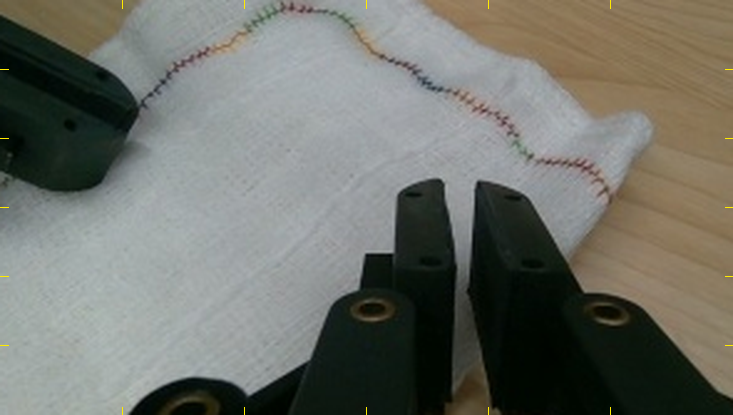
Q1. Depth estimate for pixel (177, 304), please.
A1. 10.4cm

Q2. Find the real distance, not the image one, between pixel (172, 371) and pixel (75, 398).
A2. 1.6cm

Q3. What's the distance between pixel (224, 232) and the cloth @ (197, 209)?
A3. 0.9cm

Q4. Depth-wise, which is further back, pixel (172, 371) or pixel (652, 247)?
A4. pixel (652, 247)

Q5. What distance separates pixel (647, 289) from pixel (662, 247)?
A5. 1.3cm

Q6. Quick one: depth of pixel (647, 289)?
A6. 11.7cm

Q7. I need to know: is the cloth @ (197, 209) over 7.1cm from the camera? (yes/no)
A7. yes

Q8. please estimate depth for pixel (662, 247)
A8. 12.3cm

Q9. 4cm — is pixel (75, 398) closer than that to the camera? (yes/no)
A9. no

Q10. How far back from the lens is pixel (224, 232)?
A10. 11.5cm

